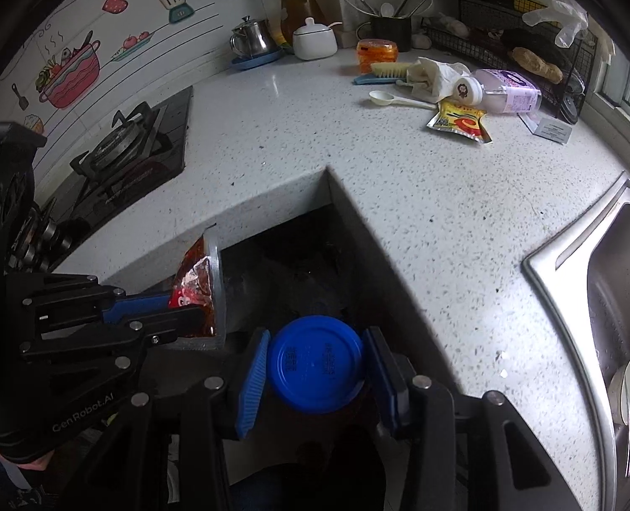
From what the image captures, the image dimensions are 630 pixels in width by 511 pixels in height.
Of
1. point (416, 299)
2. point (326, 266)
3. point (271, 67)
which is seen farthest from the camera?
point (326, 266)

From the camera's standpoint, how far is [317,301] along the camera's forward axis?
24.65 inches

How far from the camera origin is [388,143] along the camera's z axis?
204 millimetres

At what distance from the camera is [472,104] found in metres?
0.214

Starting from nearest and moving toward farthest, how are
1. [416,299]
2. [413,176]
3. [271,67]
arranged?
[416,299], [413,176], [271,67]

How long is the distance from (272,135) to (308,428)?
868mm

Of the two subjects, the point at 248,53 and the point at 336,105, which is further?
the point at 248,53

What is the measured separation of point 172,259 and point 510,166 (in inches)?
12.53

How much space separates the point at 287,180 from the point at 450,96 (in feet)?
0.729

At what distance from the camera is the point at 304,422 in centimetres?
74.8

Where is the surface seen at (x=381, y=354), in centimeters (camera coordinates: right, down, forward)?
(2.5, 3.6, 8.8)

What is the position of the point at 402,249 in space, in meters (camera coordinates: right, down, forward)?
(0.053, -0.004, 0.150)

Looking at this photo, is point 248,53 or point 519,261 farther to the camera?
point 248,53

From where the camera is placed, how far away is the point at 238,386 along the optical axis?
7.2 cm

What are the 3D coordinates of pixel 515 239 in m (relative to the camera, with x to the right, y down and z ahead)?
(0.138, -0.013, 0.138)

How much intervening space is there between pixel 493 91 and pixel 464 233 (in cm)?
20.5

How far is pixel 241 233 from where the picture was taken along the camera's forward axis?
0.220 m

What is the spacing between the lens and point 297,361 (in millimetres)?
97

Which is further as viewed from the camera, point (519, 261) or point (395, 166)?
point (395, 166)

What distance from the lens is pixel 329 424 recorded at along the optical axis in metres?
0.734

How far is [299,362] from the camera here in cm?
9.7

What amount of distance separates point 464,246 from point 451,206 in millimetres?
33

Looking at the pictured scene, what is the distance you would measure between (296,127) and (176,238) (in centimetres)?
16.0
